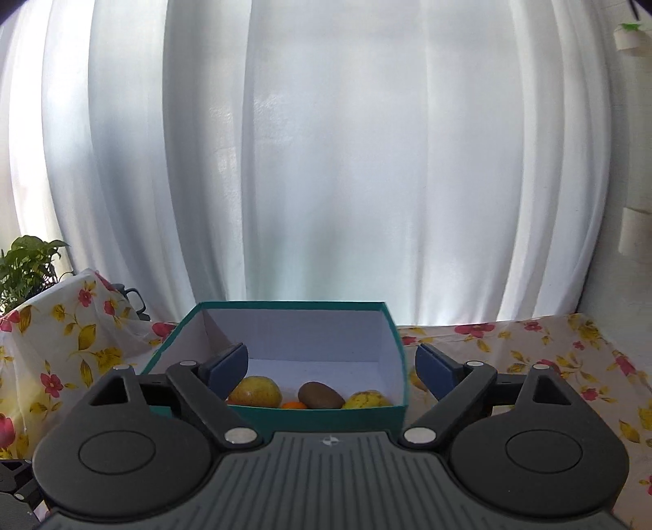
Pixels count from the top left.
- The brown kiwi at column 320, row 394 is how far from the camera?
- 358 millimetres
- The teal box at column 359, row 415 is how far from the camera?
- 248 millimetres
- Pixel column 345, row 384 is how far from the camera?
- 424 millimetres
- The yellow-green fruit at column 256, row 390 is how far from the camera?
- 343 millimetres
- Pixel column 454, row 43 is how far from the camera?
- 344 millimetres
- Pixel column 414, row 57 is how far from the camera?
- 365 millimetres
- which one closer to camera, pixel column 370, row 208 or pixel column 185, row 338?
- Pixel column 185, row 338
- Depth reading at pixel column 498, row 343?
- 486 millimetres
